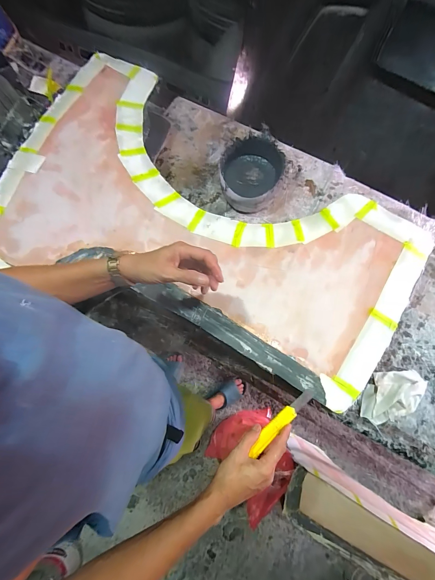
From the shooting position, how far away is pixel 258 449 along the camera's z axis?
41.1cm

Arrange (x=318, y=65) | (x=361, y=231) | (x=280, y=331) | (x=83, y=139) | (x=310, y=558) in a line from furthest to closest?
(x=318, y=65) → (x=310, y=558) → (x=83, y=139) → (x=361, y=231) → (x=280, y=331)

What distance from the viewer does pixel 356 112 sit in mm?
1262

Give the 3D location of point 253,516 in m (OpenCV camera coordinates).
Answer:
(0.119, 0.716, 0.761)

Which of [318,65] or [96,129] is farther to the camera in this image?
[318,65]

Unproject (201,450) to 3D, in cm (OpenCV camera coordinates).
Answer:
(-6.7, 79.0, 123.5)

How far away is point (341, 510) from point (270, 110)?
1714mm

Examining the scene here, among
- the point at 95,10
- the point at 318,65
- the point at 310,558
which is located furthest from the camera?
the point at 95,10

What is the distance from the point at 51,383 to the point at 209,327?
0.316m

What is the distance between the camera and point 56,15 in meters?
1.477

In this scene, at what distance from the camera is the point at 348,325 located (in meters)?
0.526

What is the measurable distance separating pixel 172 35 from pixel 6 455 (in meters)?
1.870

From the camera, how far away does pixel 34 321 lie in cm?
30.5

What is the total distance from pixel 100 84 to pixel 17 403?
2.460 feet

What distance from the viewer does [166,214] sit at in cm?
61.5

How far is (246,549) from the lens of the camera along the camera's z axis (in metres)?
1.071

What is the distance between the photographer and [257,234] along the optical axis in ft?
1.954

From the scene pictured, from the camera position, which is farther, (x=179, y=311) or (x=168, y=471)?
(x=168, y=471)

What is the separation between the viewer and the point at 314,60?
1247mm

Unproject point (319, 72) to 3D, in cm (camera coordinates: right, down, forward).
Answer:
(45.4, -91.2, 126.7)

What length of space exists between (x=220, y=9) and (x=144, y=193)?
4.067ft

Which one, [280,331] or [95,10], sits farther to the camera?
[95,10]

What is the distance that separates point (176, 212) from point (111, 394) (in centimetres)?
41.1
